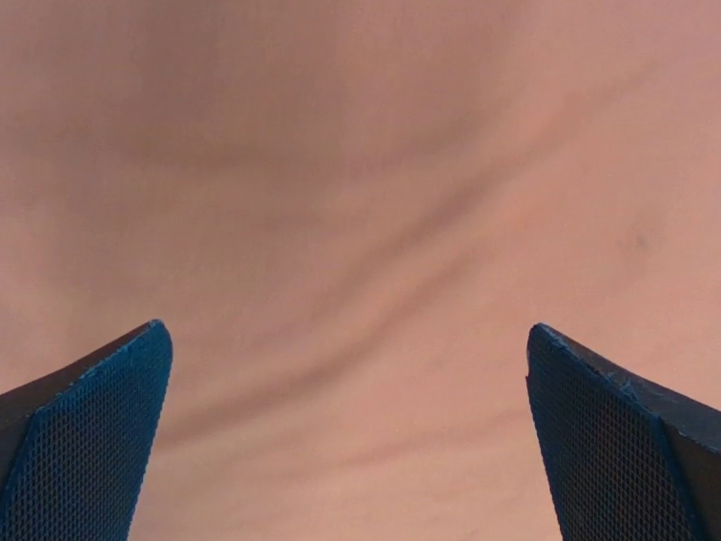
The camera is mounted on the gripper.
The camera sees the orange cloth at pixel column 377, row 155 at a depth of 21.5 centimeters.
Looking through the camera, the surface at column 402, row 417 is about 26.2 centimeters away.
Comparing the surface at column 210, row 327 with the surface at column 511, row 382, the object at greater depth is the surface at column 511, row 382.
Relative to the camera, the surface at column 111, row 505 sits at a depth of 11.3 centimeters.
